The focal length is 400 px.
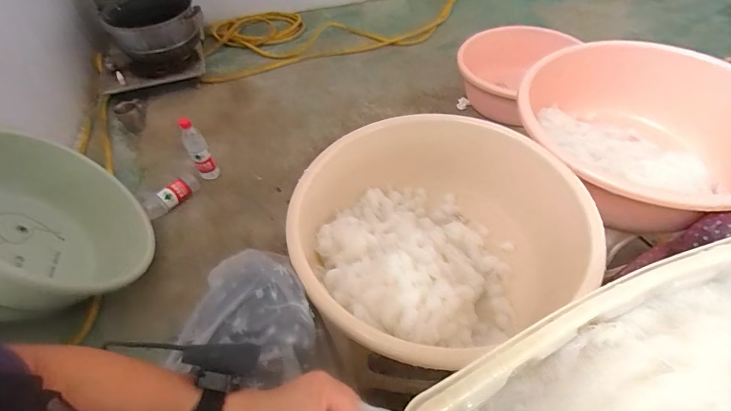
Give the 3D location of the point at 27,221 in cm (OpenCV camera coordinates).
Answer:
(-84.5, 4.0, 99.0)

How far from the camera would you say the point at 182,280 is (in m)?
1.05

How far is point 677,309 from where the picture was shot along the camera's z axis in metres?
0.53

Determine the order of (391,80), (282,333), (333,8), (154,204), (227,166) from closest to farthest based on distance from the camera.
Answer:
1. (282,333)
2. (154,204)
3. (227,166)
4. (391,80)
5. (333,8)

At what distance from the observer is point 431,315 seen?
515 mm

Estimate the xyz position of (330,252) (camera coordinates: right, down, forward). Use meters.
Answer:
(-0.057, 0.077, 0.657)

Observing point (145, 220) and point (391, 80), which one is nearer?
point (145, 220)

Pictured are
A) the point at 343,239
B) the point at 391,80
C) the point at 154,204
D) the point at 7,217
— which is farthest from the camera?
the point at 391,80

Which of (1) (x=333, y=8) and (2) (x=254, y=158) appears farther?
(1) (x=333, y=8)

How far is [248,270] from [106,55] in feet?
4.92

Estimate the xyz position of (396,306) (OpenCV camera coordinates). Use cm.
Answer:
(4.1, 13.2, 51.7)

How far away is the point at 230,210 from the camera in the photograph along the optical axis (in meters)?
1.17

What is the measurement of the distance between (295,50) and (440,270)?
1.44 m

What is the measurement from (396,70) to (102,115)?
1128 millimetres

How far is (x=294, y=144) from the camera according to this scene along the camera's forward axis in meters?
1.35

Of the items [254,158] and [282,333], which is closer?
[282,333]

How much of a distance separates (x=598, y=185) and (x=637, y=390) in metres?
0.34

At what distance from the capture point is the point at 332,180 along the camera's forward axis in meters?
0.72

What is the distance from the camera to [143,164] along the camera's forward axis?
4.333 feet

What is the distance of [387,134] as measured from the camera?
73.6 cm

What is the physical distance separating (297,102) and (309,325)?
1.22m

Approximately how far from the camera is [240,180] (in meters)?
1.29

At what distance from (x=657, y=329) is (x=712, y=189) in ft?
0.91
